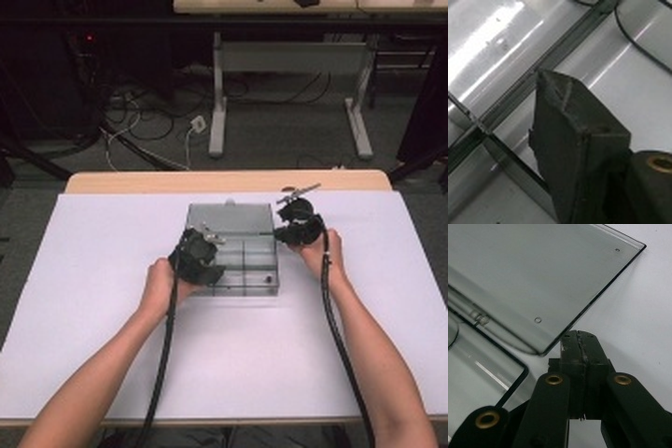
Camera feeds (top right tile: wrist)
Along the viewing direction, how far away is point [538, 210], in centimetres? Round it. 12 cm
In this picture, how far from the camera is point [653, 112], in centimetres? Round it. 13 cm
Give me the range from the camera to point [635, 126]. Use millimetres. 129 mm
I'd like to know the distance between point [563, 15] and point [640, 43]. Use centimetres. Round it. 3 cm
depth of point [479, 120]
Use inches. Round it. 4 in
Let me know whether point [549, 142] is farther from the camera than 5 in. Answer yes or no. no
